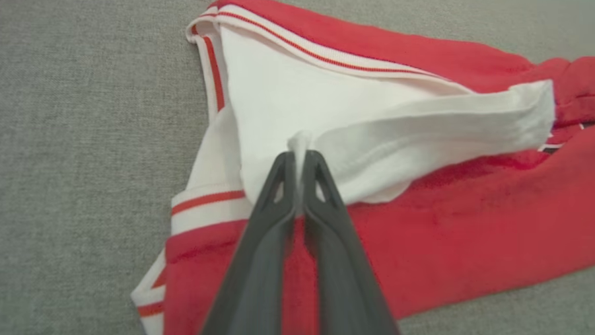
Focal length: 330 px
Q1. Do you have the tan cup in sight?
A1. no

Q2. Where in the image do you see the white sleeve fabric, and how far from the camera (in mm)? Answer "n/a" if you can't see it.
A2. 324,115, 149 millimeters

